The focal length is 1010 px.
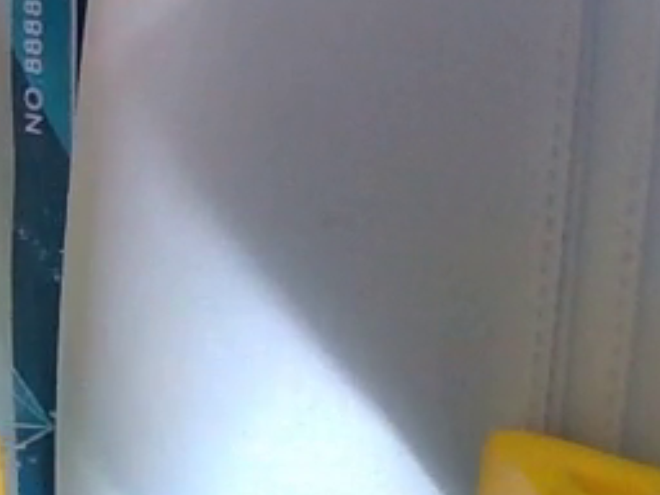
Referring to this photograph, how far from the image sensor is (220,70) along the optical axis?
9.1 centimetres

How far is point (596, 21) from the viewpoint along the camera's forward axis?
8.2cm

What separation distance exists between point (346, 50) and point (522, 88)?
0.050 ft

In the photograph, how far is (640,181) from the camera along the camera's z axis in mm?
85

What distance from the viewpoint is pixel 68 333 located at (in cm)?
10.8

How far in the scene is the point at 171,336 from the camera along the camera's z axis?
9.9 centimetres

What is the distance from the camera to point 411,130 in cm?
8.8

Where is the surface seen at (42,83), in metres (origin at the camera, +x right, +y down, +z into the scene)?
(-0.032, -0.018, 0.109)

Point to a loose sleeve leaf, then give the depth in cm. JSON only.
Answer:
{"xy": [313, 217], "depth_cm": 9.3}

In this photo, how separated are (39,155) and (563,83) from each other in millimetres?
59

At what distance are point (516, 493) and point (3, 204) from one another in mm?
66

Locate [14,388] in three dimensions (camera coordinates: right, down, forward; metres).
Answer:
(-0.038, 0.017, 0.123)

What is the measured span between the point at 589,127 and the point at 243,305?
35mm

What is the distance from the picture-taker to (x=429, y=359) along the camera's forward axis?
0.310 ft

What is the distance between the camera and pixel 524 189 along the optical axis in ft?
0.29
